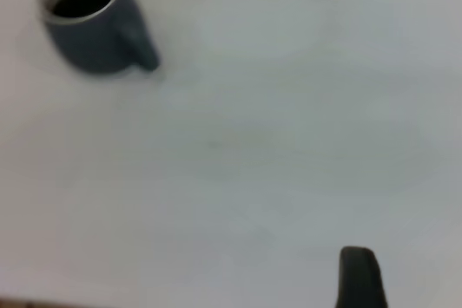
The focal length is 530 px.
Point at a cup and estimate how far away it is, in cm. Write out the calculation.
Position in the image: (94, 34)
Opposite edges: (50, 39), (137, 5)
Size in pixels = √((137 − 50)² + (39 − 5)²) = 93 px
Real size ≈ 8.9 cm
Depth = focal length × real size ÷ size in pixels = 530 × 8.9 ÷ 93 = 50.7 cm
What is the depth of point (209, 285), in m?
0.464
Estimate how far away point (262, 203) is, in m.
0.497
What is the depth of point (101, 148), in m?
0.521
